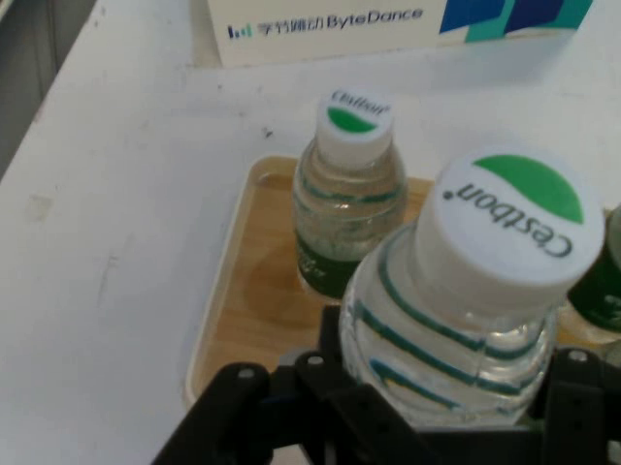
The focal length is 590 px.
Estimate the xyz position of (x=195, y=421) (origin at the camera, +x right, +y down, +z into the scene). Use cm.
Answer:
(-2.3, 3.7, 11.5)

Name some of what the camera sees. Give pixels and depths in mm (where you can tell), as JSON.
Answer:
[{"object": "tray", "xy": [244, 291], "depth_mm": 403}, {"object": "held bottle", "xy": [466, 321]}]

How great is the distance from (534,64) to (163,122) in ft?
0.993

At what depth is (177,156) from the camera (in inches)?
17.84

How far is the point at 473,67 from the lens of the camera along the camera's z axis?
18.99 inches

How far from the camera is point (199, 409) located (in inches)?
4.68

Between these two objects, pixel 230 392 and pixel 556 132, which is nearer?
pixel 230 392

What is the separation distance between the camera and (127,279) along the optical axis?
0.411m

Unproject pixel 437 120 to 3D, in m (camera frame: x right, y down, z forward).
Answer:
(0.099, -0.088, 0.462)

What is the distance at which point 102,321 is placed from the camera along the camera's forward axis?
398 mm

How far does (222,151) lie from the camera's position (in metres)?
0.454

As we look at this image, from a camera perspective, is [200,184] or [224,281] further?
[200,184]

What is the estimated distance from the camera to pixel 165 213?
432mm

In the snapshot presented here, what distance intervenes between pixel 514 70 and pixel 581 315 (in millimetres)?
225

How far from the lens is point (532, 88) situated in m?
0.472

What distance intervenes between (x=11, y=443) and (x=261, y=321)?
0.560 feet

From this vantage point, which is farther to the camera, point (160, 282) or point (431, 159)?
point (431, 159)

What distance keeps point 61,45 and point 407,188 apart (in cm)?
75.4
